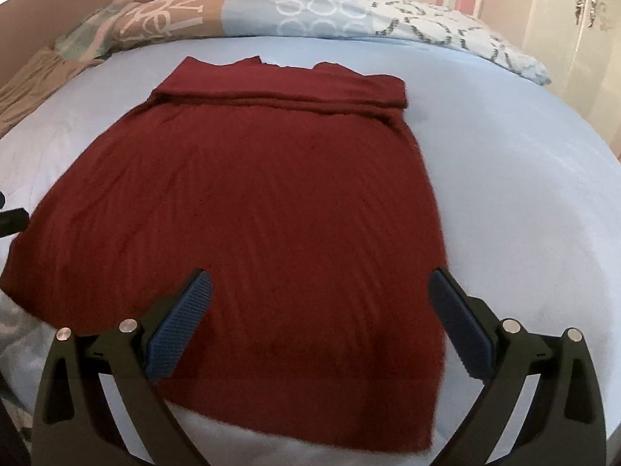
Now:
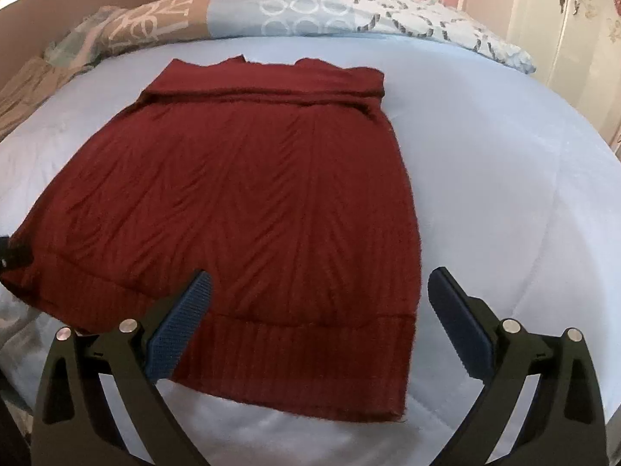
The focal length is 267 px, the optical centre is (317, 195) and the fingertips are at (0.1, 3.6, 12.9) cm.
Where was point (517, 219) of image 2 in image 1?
[538, 242]
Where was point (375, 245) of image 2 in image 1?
[400, 268]
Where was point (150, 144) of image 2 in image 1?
[161, 148]
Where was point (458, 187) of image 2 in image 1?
[482, 207]
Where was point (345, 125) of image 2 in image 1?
[368, 137]
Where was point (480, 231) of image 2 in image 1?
[504, 254]
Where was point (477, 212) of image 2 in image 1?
[500, 235]
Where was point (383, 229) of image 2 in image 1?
[408, 251]
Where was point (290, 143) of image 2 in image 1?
[310, 154]
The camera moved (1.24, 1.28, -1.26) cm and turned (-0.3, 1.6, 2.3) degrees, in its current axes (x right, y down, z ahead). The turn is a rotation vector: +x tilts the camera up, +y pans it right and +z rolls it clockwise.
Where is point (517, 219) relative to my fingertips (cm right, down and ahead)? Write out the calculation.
Match in image 1: (538, 242)
Lens distortion: too large to triangulate
Depth by eye ≈ 21.5 cm
Right of the camera ≈ 20.5 cm
Down from the camera ≈ 2.5 cm
Offset = (right, down, depth) - fingertips = (20.5, 2.5, 21.5) - (0.1, 3.6, 12.9) = (20.4, -1.1, 8.6) cm
Between the fingers? no
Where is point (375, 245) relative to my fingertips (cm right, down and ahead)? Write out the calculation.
Match in image 1: (400, 268)
Lens distortion: too large to triangulate
Depth by eye ≈ 17.5 cm
Right of the camera = (x - centre x) × depth / focal length = (375 - 317) × 17.5 / 267 = 3.8 cm
Down from the camera = (y - centre y) × depth / focal length = (245 - 195) × 17.5 / 267 = 3.3 cm
Offset = (right, down, depth) - fingertips = (3.8, 3.3, 17.5) - (0.1, 3.6, 12.9) = (3.7, -0.3, 4.6) cm
Between the fingers? no
